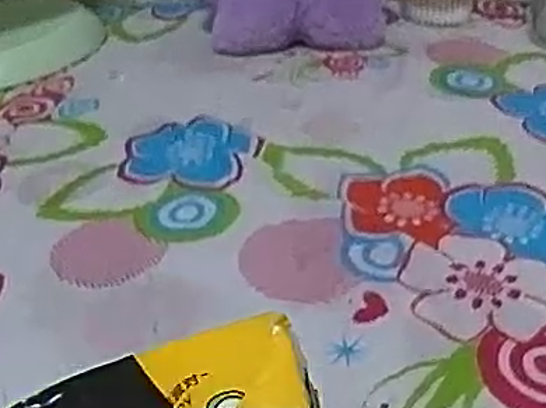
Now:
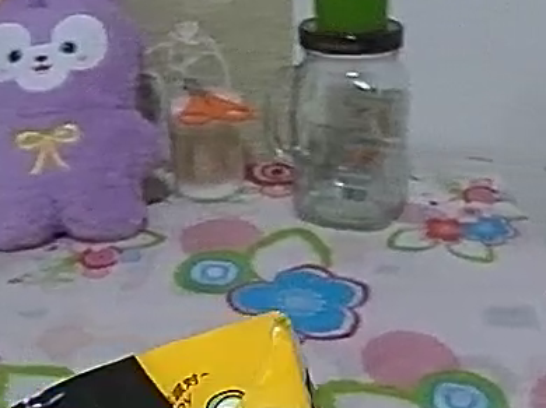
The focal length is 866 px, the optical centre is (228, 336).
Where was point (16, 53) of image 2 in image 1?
out of view
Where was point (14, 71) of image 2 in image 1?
out of view
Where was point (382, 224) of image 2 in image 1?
out of view
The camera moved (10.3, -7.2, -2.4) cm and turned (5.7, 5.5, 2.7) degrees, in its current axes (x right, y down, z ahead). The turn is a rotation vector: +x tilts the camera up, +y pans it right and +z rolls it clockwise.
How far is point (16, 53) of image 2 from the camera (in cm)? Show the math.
In image 1: out of view, so can't triangulate
Depth by eye ≈ 58.1 cm
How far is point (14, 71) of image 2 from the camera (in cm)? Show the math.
In image 1: out of view, so can't triangulate
Depth by eye ≈ 57.8 cm
